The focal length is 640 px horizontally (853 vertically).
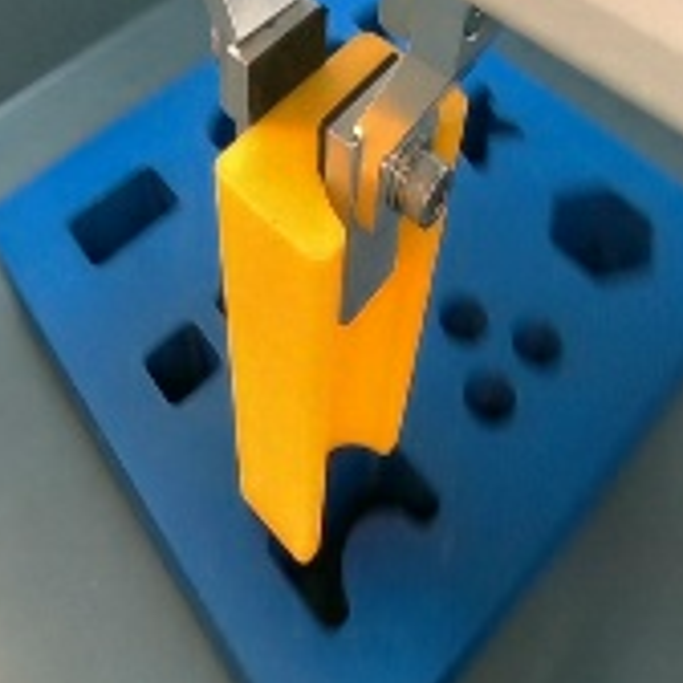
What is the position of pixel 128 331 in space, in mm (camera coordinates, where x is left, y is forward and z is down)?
(81, 234, -3)

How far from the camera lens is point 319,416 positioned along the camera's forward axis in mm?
150

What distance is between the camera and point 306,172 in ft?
0.419

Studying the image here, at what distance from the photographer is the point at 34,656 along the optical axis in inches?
8.78

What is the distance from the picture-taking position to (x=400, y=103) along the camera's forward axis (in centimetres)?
11.1

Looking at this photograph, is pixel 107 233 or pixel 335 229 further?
pixel 107 233

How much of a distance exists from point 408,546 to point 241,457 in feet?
0.186

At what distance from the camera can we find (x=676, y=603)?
244mm

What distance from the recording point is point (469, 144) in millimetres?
319

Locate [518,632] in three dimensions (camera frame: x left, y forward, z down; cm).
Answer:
(-6.5, 23.6, 8.0)

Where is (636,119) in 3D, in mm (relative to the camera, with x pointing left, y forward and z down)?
(-166, 380, -94)

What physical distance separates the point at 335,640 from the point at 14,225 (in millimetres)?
188

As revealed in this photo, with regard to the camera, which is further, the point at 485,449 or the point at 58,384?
the point at 58,384

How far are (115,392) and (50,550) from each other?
0.214ft

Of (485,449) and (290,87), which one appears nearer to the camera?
(290,87)

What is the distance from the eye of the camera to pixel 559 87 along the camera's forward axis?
15.42 inches

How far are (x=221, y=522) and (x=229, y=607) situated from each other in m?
0.022

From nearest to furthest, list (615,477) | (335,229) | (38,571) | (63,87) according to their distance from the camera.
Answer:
(335,229)
(38,571)
(615,477)
(63,87)

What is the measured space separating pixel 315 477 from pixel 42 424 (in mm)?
165

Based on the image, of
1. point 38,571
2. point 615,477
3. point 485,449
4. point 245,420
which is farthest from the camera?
point 615,477

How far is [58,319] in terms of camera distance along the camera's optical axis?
0.774 ft

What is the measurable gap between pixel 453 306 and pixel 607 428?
6.3cm

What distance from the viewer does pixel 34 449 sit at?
26.5cm
